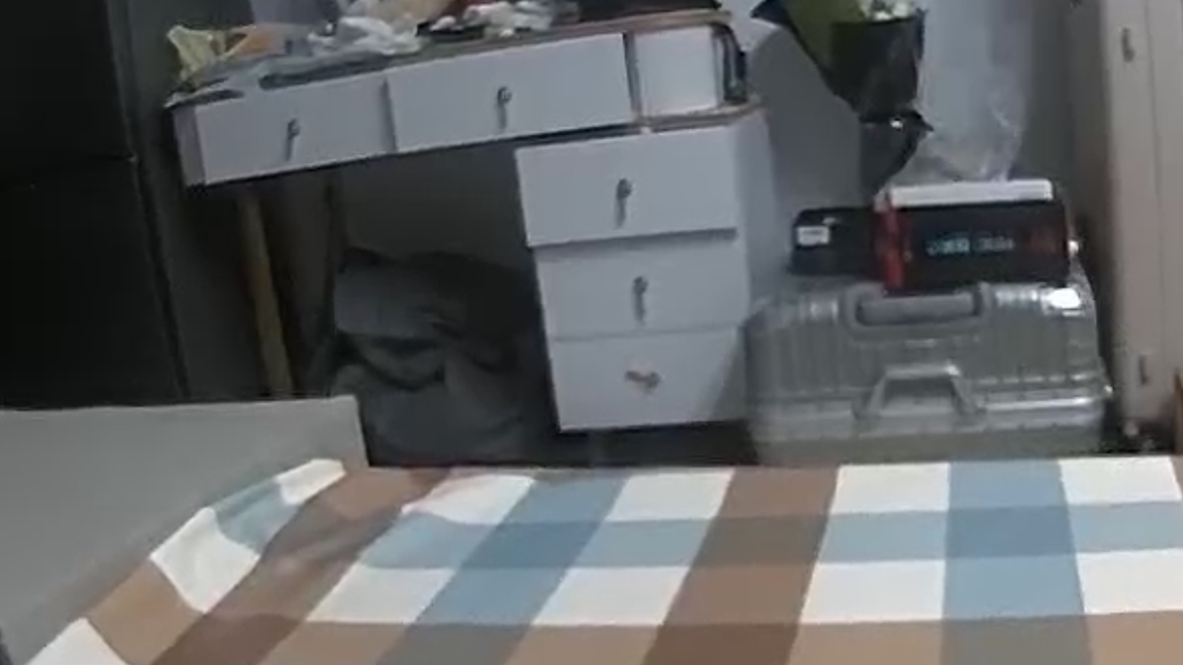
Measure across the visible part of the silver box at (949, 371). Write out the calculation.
Physical size ≈ 46.3 cm
Opposite edges: (748, 373), (1103, 370)
Size in pixels = sqrt((1103 - 748)^2 + (373 - 370)^2) = 355 px
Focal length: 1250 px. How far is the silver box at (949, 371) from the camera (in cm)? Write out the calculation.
Depth = focal length * physical size / size in pixels = 1250 * 46.3 / 355 = 163.0 cm
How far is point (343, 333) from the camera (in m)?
2.11
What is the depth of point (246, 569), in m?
0.66
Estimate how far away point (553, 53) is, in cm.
176.3
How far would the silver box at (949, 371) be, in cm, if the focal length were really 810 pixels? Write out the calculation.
Depth = focal length * physical size / size in pixels = 810 * 46.3 / 355 = 105.6 cm
